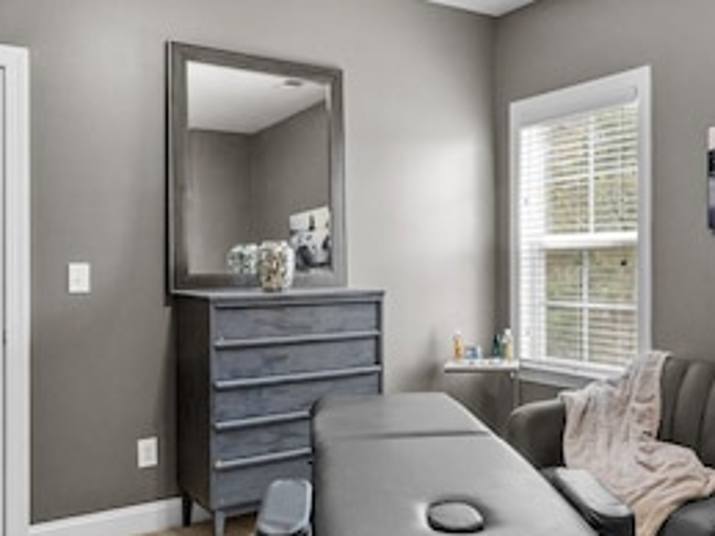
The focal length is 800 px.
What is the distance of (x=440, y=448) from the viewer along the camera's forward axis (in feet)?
6.26

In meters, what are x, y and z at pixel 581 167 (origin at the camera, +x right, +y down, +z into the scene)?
(1.24, -0.55, 4.26)

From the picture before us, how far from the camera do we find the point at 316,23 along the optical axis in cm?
430

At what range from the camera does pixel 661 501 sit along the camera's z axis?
269cm

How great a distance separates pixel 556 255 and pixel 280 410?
1.80m

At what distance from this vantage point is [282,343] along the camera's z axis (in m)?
3.71

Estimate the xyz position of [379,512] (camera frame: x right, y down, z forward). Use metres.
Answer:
(0.05, 0.48, 1.56)

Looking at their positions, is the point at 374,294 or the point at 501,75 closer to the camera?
the point at 374,294

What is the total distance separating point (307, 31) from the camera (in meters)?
4.28

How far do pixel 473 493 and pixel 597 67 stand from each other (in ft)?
10.1

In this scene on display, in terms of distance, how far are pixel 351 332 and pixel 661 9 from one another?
2152 millimetres

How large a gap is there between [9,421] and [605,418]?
2.51m

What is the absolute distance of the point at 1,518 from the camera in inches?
140

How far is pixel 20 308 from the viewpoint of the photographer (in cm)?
357

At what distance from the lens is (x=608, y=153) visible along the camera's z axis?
4.08 metres

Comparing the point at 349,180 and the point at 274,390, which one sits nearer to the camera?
the point at 274,390

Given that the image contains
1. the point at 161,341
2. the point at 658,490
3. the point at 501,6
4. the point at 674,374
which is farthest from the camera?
the point at 501,6

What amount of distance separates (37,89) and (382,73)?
1733mm

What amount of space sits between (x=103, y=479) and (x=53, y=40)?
6.36 ft

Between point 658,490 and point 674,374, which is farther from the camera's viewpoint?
point 674,374

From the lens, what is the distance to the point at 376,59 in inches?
176

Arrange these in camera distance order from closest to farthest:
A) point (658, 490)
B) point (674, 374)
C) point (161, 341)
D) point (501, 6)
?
point (658, 490)
point (674, 374)
point (161, 341)
point (501, 6)

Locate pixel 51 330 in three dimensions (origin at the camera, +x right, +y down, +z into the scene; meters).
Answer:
(-1.29, 0.28, 3.66)
